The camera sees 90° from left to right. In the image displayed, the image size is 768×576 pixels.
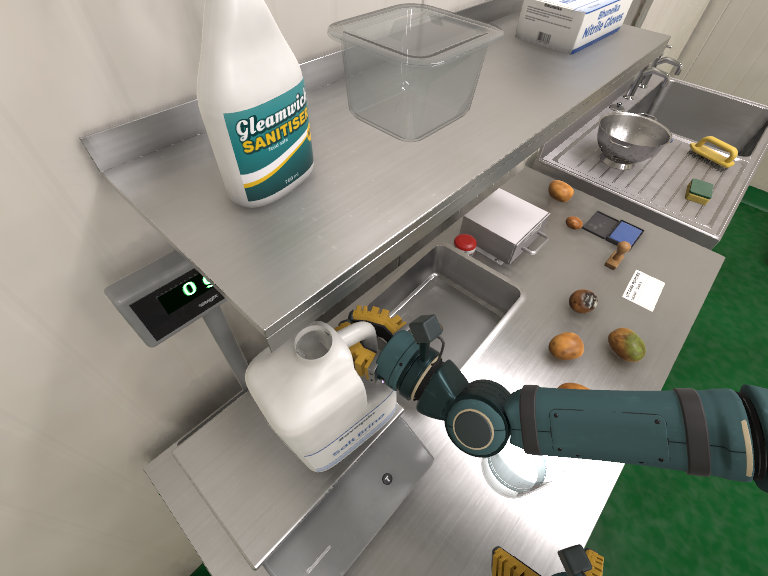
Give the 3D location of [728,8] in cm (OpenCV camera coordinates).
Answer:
(210.4, -170.7, 235.5)

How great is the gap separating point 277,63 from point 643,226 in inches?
48.83

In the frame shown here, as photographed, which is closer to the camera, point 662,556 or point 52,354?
point 52,354

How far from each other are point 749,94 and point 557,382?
2972 mm

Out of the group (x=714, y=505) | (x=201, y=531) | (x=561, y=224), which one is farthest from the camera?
(x=714, y=505)

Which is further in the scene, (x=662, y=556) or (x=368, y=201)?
(x=662, y=556)

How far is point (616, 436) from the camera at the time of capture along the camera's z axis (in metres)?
0.35

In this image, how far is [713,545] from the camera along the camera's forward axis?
1425 millimetres

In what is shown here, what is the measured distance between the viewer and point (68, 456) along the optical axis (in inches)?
23.93

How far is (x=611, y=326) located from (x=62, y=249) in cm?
105.8

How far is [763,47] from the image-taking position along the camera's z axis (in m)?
2.35

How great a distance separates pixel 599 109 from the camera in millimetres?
1656

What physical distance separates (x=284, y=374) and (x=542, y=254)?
35.08 inches

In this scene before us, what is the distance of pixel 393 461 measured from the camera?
25.92 inches

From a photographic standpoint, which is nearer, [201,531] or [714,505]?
[201,531]

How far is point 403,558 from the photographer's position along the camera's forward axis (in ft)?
2.06

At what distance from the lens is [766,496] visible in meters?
1.54

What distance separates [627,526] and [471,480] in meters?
1.20

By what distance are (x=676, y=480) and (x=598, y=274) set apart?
1.14 m

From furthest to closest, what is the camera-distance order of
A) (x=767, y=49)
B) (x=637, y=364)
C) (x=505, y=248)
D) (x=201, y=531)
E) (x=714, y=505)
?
1. (x=767, y=49)
2. (x=714, y=505)
3. (x=505, y=248)
4. (x=637, y=364)
5. (x=201, y=531)

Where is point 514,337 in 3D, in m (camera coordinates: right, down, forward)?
(0.308, 0.117, 0.911)

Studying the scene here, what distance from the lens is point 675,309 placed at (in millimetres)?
981

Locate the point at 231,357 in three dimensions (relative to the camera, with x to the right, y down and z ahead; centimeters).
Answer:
(-25.1, 11.4, 63.4)
